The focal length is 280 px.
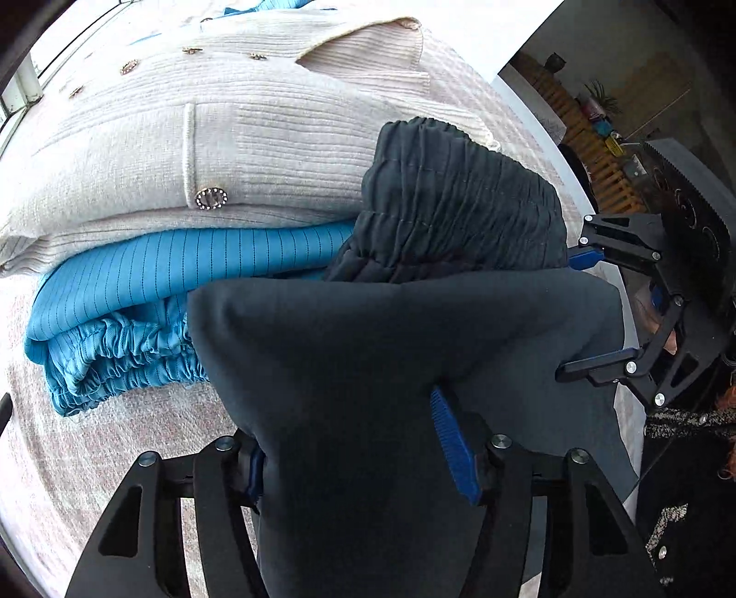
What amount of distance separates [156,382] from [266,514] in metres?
0.063

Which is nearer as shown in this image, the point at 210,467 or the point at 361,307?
the point at 210,467

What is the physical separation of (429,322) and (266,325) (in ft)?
0.174

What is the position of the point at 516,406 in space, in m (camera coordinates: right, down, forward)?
(0.071, 0.043, 0.113)

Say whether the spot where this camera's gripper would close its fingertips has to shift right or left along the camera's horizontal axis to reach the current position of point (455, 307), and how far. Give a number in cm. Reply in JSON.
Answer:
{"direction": "right", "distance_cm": 3.2}

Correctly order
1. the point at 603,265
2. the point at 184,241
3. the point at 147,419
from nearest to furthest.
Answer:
the point at 184,241
the point at 147,419
the point at 603,265

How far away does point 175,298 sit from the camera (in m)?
0.083

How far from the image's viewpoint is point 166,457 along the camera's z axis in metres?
0.104

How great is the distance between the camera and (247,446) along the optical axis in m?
0.079

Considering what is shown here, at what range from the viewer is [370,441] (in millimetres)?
96

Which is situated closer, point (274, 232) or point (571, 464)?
point (571, 464)

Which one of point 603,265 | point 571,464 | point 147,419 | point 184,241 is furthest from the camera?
point 603,265

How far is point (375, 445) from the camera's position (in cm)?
9.7

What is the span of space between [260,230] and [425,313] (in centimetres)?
6.6

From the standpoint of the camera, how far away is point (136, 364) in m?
0.076

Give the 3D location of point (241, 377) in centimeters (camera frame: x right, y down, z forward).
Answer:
(-3.7, 1.9, 7.9)

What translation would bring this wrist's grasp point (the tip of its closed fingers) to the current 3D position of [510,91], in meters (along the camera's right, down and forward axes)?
(0.221, -0.370, 0.156)

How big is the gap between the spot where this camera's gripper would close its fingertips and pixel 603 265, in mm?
309

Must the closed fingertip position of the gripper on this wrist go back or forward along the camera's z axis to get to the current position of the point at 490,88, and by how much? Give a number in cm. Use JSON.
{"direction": "forward", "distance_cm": 13.8}

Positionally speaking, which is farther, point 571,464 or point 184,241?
point 184,241

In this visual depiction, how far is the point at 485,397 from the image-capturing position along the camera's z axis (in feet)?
0.369

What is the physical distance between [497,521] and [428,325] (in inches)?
2.60

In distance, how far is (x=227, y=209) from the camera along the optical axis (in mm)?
85

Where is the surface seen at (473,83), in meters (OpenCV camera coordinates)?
(0.141, -0.298, 0.257)

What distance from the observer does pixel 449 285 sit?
0.096m

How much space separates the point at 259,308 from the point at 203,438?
0.086 m
